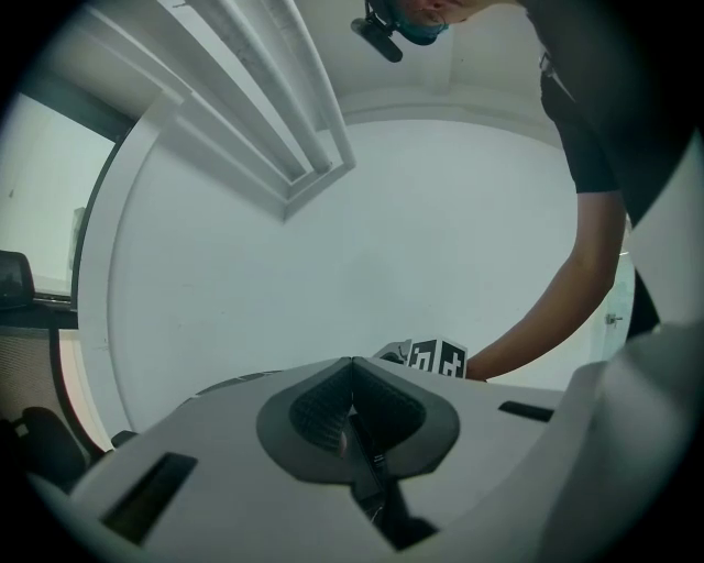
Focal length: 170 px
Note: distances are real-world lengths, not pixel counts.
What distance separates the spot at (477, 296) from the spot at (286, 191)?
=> approx. 145.9 centimeters
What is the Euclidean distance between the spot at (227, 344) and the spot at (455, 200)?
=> approx. 150.4 centimeters
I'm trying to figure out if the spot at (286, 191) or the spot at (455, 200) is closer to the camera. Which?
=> the spot at (455, 200)
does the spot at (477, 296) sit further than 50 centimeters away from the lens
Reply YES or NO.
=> YES
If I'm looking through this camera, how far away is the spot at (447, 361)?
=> approx. 18.5 centimeters
